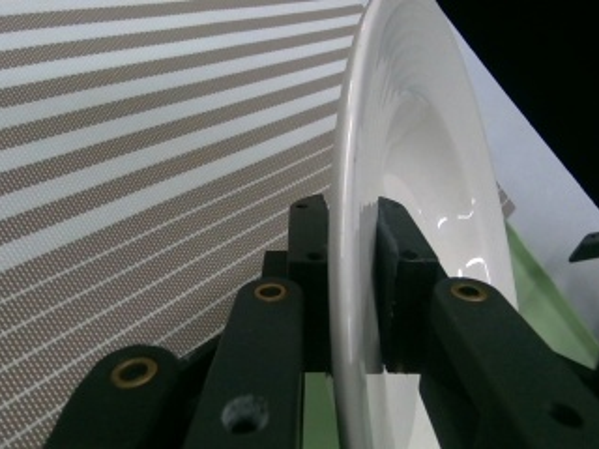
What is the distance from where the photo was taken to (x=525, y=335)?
0.203 feet

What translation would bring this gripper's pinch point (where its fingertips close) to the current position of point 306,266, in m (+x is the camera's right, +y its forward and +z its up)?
(-0.009, -0.031, -0.006)

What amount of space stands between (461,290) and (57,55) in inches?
9.96

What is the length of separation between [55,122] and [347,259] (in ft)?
0.676

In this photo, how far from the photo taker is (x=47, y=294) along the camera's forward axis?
0.183m

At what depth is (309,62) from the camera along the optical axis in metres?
0.343

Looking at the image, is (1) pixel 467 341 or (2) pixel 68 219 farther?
(2) pixel 68 219

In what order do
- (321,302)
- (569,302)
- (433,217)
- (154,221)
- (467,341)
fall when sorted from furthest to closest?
(569,302) > (154,221) > (433,217) > (321,302) > (467,341)

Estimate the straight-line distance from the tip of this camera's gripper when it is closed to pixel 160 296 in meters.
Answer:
0.130

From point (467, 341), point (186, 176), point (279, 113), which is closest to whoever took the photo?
point (467, 341)

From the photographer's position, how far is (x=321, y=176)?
0.295m

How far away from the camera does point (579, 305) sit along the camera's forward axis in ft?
1.275

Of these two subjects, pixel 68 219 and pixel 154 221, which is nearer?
pixel 68 219

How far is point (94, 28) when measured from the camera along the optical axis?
248mm

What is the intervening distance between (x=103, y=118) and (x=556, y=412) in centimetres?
24.3

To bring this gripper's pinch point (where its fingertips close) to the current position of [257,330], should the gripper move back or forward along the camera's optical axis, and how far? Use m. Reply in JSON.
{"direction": "back", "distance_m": 0.047}

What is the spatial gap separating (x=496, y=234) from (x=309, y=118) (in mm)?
168

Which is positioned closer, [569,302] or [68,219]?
[68,219]

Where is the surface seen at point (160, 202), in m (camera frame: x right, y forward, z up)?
(-0.078, 0.227, 0.012)

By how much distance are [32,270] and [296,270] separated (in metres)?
0.159

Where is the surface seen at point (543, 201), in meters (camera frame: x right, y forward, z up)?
(0.266, 0.439, 0.025)

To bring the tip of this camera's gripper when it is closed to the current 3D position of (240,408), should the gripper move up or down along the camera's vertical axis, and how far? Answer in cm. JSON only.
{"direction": "down", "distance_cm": 2.1}

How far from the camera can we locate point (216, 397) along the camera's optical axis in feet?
0.170

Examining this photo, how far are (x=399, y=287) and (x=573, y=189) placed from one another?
0.510 meters

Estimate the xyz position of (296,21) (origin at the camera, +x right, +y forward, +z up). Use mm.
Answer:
(-2, 358, 179)

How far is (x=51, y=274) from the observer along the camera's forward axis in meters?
0.187

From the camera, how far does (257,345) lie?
6.1 cm
